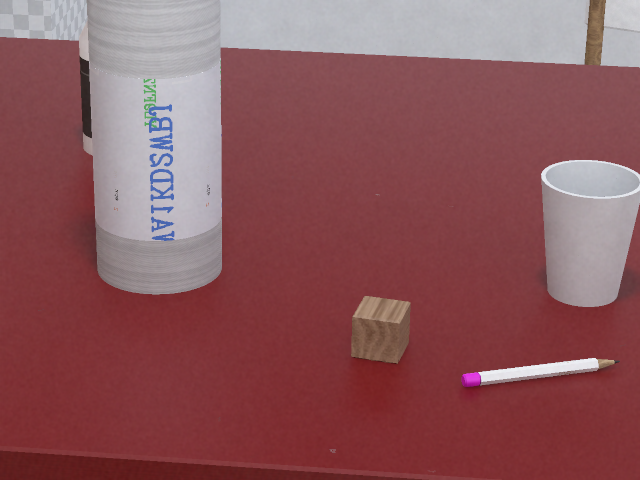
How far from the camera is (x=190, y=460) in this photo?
0.971 meters

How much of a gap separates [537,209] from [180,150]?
32.2 centimetres

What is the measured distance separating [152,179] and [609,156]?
0.456 m

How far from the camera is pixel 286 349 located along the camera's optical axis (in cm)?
109.5

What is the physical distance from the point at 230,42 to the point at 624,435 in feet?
11.539

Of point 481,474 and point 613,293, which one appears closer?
point 481,474

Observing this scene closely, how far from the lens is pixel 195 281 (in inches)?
46.12

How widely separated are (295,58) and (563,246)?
1.844 ft

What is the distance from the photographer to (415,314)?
1.144 metres

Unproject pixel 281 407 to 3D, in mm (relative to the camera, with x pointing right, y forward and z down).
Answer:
(-23, 1027, 101)

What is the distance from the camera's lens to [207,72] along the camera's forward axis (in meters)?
1.120

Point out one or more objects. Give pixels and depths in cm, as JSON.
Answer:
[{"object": "block", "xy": [380, 329], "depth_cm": 107.1}]

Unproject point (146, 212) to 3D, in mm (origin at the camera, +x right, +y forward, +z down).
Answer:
(-116, 1140, -18)

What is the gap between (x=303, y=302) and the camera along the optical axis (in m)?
1.157

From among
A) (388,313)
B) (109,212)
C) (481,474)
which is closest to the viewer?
(481,474)

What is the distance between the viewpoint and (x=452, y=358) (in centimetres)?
108.7

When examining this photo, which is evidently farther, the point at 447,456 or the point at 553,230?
the point at 553,230

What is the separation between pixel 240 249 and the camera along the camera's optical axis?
4.051 ft
